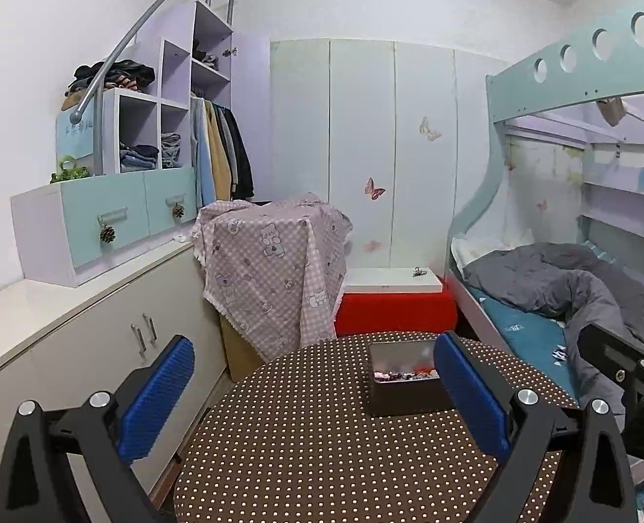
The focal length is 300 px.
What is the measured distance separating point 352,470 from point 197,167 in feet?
4.28

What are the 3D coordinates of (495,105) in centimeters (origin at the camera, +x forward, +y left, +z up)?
(142.2, -106.3, 93.5)

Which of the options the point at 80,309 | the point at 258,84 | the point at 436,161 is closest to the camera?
the point at 80,309

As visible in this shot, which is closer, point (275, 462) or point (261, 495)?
point (261, 495)

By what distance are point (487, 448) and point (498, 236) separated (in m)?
2.03

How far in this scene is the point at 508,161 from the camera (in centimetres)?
160.0

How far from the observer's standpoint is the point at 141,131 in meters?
0.94

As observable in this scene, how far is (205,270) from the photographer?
1158 millimetres

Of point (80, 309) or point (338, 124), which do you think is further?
point (338, 124)

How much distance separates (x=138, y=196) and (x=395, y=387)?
3.154 ft

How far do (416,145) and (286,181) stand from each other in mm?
822

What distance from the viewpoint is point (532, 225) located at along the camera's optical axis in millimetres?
1692

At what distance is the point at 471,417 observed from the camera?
3.02 inches

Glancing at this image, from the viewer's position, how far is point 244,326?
124.5 centimetres

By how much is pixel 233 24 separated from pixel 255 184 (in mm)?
1141

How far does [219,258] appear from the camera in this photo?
3.885 feet

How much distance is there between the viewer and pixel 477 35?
1355mm

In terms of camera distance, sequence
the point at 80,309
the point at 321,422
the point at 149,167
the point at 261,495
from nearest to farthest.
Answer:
the point at 261,495 → the point at 321,422 → the point at 80,309 → the point at 149,167

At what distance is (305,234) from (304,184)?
76.1cm

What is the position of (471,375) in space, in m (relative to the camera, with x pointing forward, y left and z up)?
(0.081, -0.047, -0.036)

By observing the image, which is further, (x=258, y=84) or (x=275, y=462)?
(x=258, y=84)

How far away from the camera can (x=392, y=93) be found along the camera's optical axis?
5.136ft

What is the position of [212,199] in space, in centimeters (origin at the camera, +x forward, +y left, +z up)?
(128.2, 49.6, 27.9)
